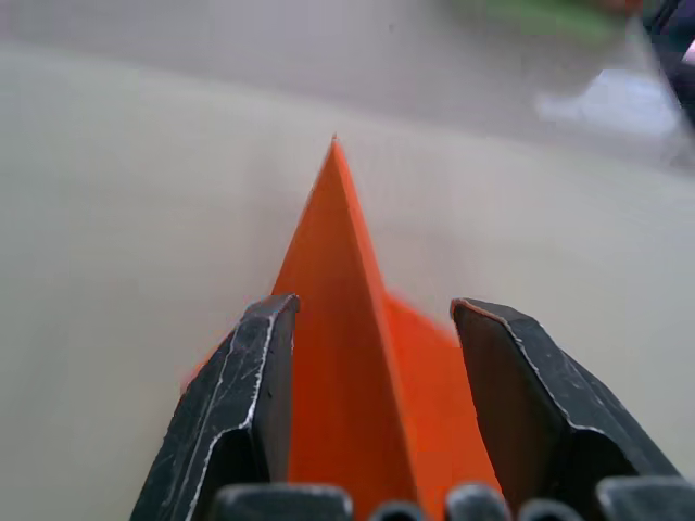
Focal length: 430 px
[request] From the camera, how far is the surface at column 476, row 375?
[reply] Looks like 3 in.
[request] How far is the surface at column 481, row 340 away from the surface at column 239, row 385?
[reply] About 2 in, straight-line.
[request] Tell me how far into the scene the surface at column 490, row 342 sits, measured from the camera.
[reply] Roughly 3 in from the viewpoint.
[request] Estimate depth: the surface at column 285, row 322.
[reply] It's roughly 3 in from the lens.
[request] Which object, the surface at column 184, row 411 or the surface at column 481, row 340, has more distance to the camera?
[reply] The surface at column 481, row 340, by depth.
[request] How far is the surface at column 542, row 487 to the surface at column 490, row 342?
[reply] 1 in or so.
